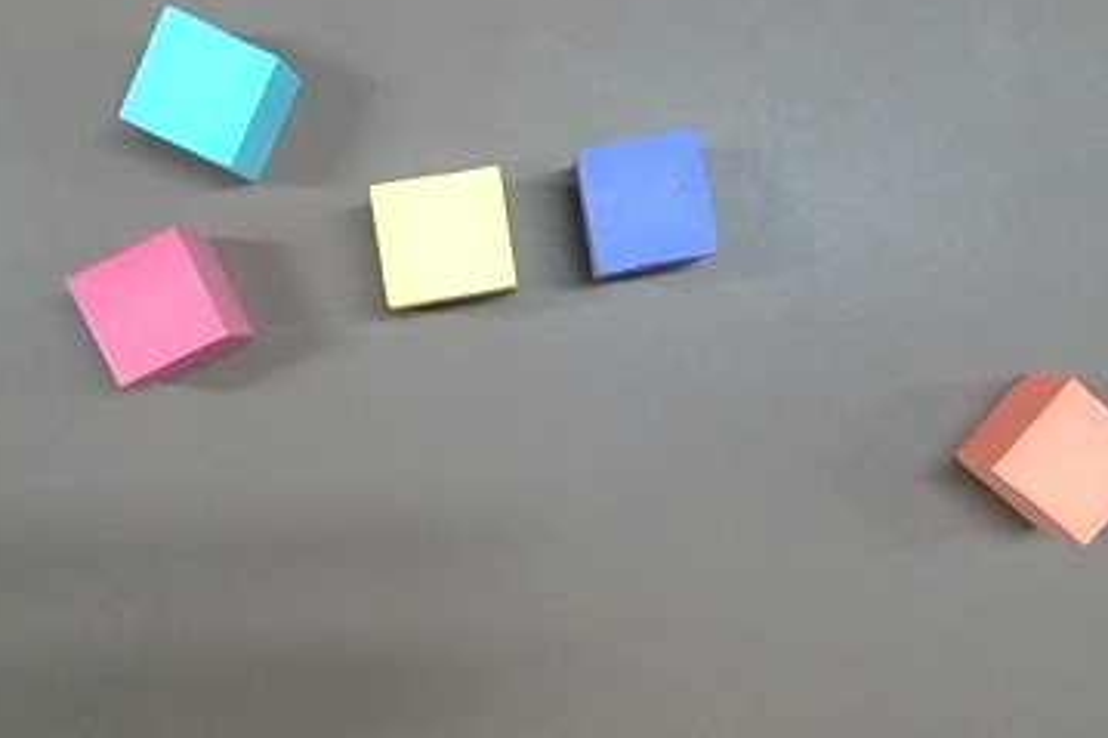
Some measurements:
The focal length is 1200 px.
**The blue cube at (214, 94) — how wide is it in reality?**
7.1 centimeters

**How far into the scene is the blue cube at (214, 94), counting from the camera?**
57.2 centimeters

